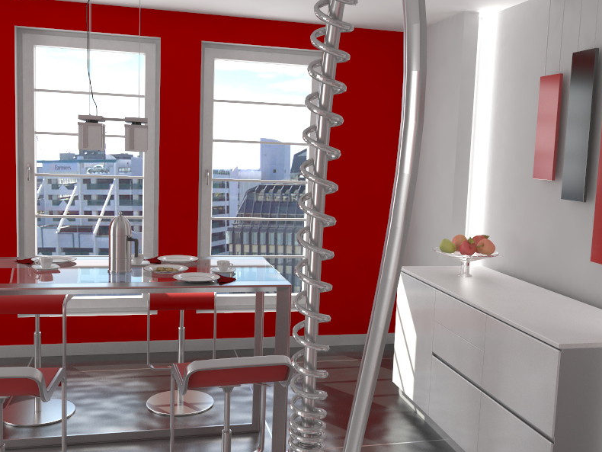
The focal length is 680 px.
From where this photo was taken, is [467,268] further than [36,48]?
No

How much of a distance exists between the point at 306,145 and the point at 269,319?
4.75ft

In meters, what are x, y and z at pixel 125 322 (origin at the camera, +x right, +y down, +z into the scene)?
(-1.35, 0.74, 5.26)

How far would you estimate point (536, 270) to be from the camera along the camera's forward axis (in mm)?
4047

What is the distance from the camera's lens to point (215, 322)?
160 inches

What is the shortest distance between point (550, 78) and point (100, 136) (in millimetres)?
2490

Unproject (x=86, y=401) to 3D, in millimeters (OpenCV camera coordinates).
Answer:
(-1339, 1096, 4276)

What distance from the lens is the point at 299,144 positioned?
18.1 ft

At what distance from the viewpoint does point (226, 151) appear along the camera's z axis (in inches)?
212

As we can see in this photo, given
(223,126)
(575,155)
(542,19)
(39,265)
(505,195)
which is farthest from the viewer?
(223,126)

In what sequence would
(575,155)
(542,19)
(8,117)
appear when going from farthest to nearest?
(8,117) → (542,19) → (575,155)

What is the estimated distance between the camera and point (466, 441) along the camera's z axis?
3457mm

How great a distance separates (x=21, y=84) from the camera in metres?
5.02

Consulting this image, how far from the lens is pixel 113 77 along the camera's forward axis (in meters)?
5.14

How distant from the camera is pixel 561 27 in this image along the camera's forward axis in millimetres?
3737

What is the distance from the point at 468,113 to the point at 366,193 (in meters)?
1.21

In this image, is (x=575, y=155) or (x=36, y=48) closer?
(x=575, y=155)

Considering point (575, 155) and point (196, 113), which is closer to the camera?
point (575, 155)

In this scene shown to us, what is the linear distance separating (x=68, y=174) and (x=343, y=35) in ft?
7.79

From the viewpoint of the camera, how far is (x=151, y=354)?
17.3 ft

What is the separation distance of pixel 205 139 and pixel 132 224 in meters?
0.87

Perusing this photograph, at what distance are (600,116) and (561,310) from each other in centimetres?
105

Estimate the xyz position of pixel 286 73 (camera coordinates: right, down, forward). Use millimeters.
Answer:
(-112, -1222, 5429)
